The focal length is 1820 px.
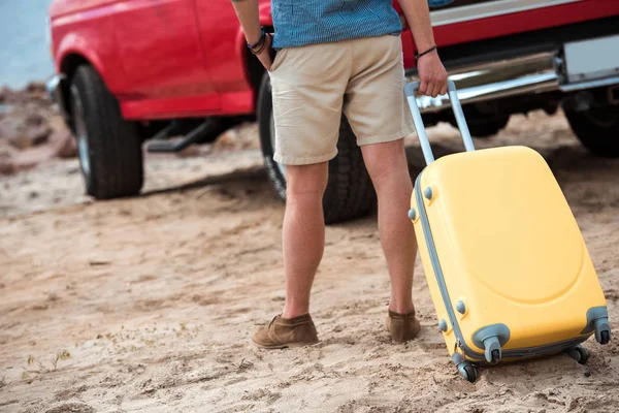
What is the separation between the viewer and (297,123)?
16.8 feet

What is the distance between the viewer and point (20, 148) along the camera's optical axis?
909 inches

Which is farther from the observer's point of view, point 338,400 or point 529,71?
point 529,71

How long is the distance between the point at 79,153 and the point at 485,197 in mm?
8649

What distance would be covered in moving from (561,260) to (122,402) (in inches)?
51.3

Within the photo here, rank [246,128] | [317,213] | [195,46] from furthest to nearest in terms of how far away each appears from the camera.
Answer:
[246,128], [195,46], [317,213]

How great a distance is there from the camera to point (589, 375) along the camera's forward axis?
14.7 feet

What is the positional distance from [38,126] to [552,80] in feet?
61.1

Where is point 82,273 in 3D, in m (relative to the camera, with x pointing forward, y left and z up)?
(8.61, 1.07, -0.31)

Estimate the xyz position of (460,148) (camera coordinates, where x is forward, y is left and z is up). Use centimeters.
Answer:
(1255, -104, 40)

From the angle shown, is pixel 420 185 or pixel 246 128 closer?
pixel 420 185

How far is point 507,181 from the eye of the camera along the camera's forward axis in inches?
176

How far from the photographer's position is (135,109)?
11039 millimetres

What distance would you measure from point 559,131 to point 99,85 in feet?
13.9

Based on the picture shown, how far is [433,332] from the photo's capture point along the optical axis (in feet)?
18.0

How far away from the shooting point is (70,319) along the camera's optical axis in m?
6.98

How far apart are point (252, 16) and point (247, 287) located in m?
2.43

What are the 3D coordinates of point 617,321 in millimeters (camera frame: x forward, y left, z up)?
(5301, -895, -334)

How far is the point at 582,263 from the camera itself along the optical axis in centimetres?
436

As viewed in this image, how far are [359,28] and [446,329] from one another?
91 cm

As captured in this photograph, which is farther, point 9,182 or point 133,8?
point 9,182

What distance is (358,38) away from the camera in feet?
16.4

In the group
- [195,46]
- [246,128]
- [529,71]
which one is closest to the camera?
[529,71]
